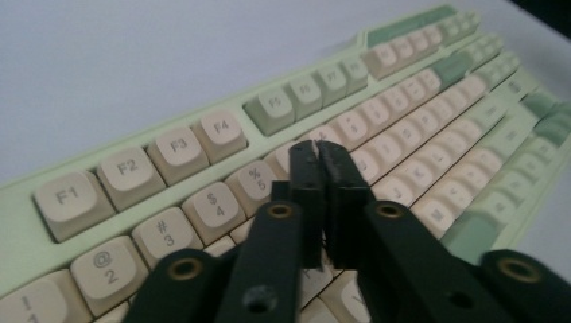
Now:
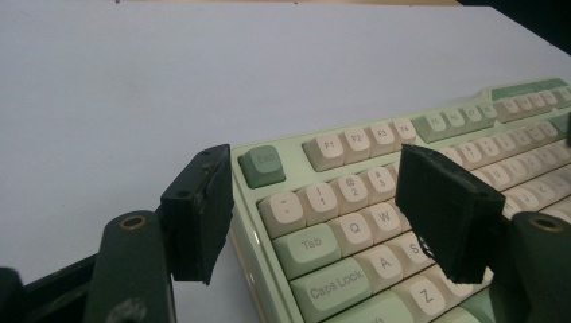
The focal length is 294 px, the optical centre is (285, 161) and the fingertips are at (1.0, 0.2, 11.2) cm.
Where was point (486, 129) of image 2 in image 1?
[356, 94]
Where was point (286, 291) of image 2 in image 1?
out of view
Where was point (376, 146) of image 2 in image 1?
[169, 168]
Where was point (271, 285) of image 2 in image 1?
out of view
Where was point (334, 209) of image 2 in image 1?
out of view
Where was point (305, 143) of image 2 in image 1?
[33, 194]
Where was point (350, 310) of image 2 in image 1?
out of view
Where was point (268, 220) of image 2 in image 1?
out of view
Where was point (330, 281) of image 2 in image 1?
out of view
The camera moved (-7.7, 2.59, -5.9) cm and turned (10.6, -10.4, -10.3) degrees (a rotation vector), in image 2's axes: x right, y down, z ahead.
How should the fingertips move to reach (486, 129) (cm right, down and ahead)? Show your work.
Match in image 1: (356, 94)
Lens distortion: small
Corrected for the turn = (356, 94) rotated by (-10.6, 10.4, 10.3) degrees = (420, 166)
Shift in x = 420 - 486 = -66 px
Pixels from centre = 420 - 285 = 135 px
Depth = (focal length * move right - pixels from centre * move ahead) / shift = (294 * (-7.7) - 135 * (-5.9)) / (-66) = (-2263.8 - (-796.5)) / (-66) = -1467.3 / (-66) = 22.2 cm
Right of the camera: about 15.4 cm
Down from the camera: about -2.4 cm
Offset = (right, down, depth) - fingertips = (15.4, -2.4, 22.2) - (1.0, 0.2, 11.2) = (14.4, -2.6, 11.0) cm
Is that point where the fingertips would close? no
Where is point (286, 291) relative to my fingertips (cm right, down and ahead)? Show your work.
Match in image 1: out of view, so can't triangulate
Depth: about 11.8 cm
Right of the camera = (x - centre x) * depth / focal length = (286 - 285) * 11.8 / 294 = 0.0 cm
Down from the camera = (y - centre y) * depth / focal length = (291 - 161) * 11.8 / 294 = 5.2 cm
Offset = (right, down, depth) - fingertips = (0.0, 5.2, 11.8) - (1.0, 0.2, 11.2) = (-1.0, 5.0, 0.6) cm
Is that point where the fingertips would close? no
